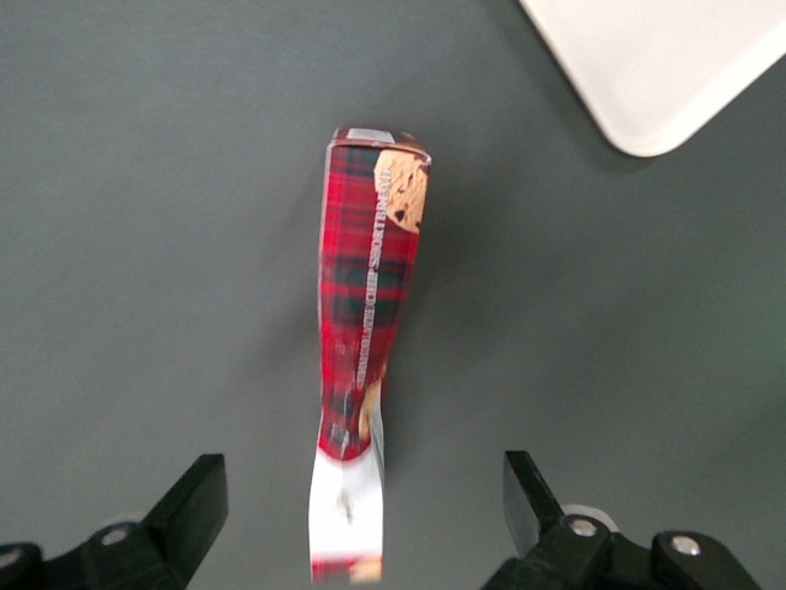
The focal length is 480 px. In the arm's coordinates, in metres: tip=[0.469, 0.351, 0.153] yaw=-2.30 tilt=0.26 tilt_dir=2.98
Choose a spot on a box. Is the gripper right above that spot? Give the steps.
Box: pixel (366, 307)
Spot straight below the gripper: (347, 342)
Offset right in the picture ~ 0.010 m
Offset up in the picture ~ 0.019 m
Picture right, in the arm's axes = (cos(yaw), sin(yaw)) = (cos(-2.30), sin(-2.30)) = (-0.666, -0.746)
Picture up, in the arm's axes = (-sin(yaw), cos(yaw)) = (0.746, -0.666)
Move = offset right * picture right + offset up * picture up = 0.010 * (-0.666, -0.746) + 0.019 * (0.746, -0.666) = (0.008, -0.020) m
Target = tip + move = (0.469, 0.351) + (0.008, -0.020) = (0.477, 0.331) m
Distance to move = sqrt(0.008**2 + (-0.020)**2) = 0.022 m
Lined up (within 0.02 m)? 0.022 >= 0.02, so no
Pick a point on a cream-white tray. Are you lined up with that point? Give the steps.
Cream-white tray: pixel (662, 60)
Spot straight below the gripper: (347, 342)
Offset right in the picture ~ 0.189 m
Offset up in the picture ~ 0.134 m
Picture right, in the arm's axes = (cos(yaw), sin(yaw)) = (cos(-2.30), sin(-2.30)) = (-0.666, -0.746)
Picture up, in the arm's axes = (-sin(yaw), cos(yaw)) = (0.746, -0.666)
Move = offset right * picture right + offset up * picture up = 0.189 * (-0.666, -0.746) + 0.134 * (0.746, -0.666) = (-0.026, -0.230) m
Target = tip + move = (0.469, 0.351) + (-0.026, -0.230) = (0.443, 0.121) m
Distance to move = sqrt((-0.026)**2 + (-0.230)**2) = 0.231 m
Lined up (within 0.02 m)? 0.231 >= 0.02, so no
